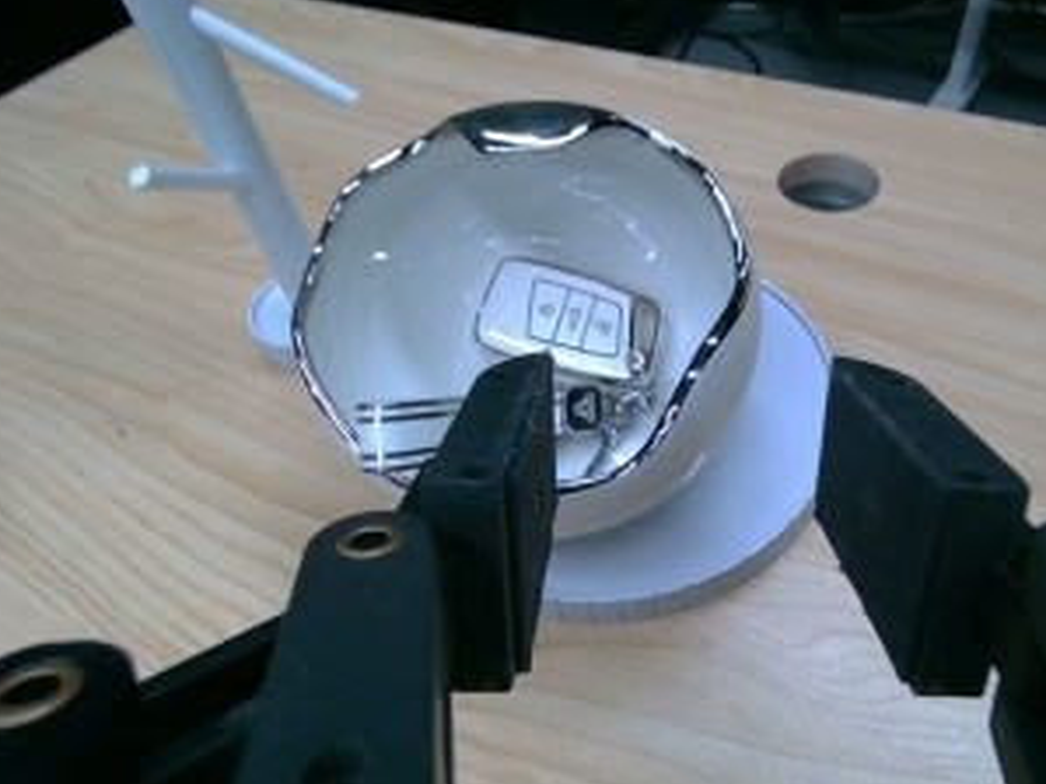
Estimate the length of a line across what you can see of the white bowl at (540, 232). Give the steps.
Actual size ≈ 13.4 cm
Edge pixels: (318, 241), (745, 375)
Size in pixels = sqrt((745 - 318)^2 + (375 - 241)^2) = 448 px
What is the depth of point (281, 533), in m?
0.275
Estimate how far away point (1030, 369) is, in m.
0.293
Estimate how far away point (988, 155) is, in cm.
38.2
